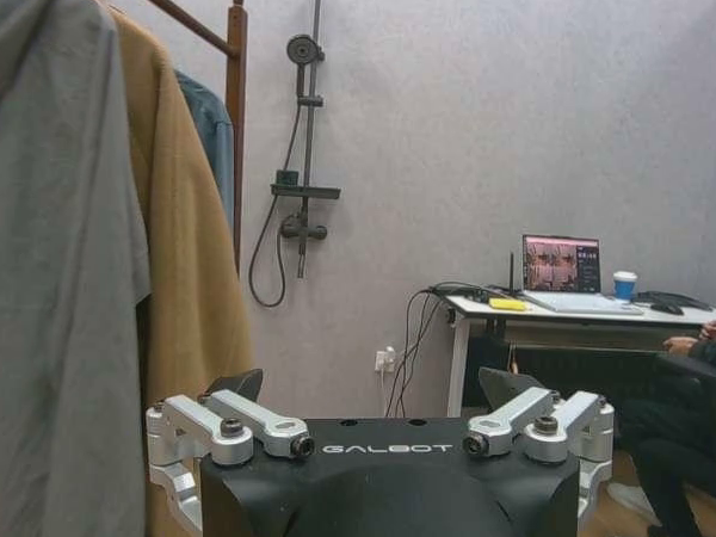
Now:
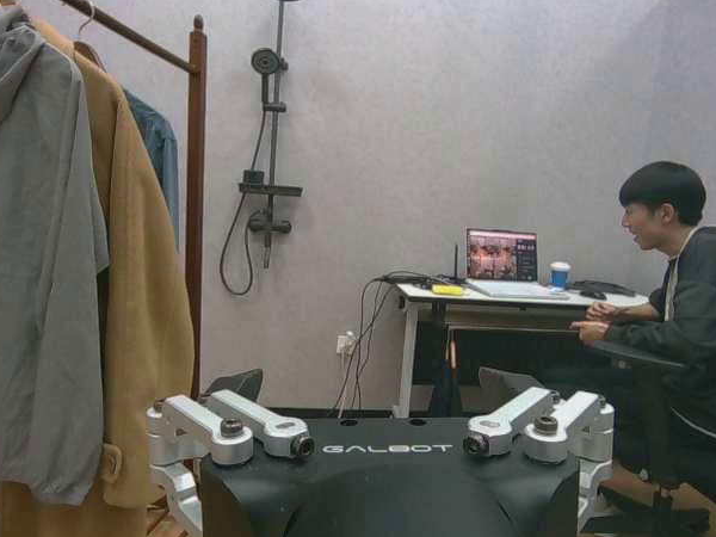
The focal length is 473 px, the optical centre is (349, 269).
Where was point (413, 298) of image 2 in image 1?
[470, 314]
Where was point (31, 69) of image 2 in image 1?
[44, 18]
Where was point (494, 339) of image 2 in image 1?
[559, 359]
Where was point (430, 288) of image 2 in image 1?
[486, 301]
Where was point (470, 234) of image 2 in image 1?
[527, 241]
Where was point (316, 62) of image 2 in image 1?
[356, 52]
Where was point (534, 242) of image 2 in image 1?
[596, 250]
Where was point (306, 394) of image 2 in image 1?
[341, 415]
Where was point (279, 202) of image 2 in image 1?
[315, 205]
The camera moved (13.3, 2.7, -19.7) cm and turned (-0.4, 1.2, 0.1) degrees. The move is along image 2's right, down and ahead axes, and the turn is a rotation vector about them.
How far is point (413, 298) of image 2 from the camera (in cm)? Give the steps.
Match in image 1: (470, 314)
Lens distortion: small
With the camera's turn undone = (470, 314) rotated by (0.4, -1.2, -0.1) degrees = (460, 310)
Disparity in x = 460 - 413 = 47 px
Pixels from centre = 460 - 349 = 111 px
Depth = (focal length * move right - pixels from centre * move ahead) / disparity = (473 * 13.3 - 111 * (-19.7)) / 47 = (6290.9 - (-2186.7)) / 47 = 8477.6 / 47 = 180.4 cm
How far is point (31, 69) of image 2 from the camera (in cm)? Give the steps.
Match in image 1: (44, 18)
Lens distortion: small
With the camera's turn undone = (44, 18) rotated by (0.4, -1.2, -0.1) degrees = (28, 11)
Disparity in y = 11 - 69 = -58 px
Pixels from centre = 11 - 269 = -258 px
Depth = (focal length * move down - pixels from centre * move ahead) / disparity = (473 * 2.7 - (-258) * (-19.7)) / (-58) = (1277.1 - 5082.6) / (-58) = -3805.5 / (-58) = 65.6 cm
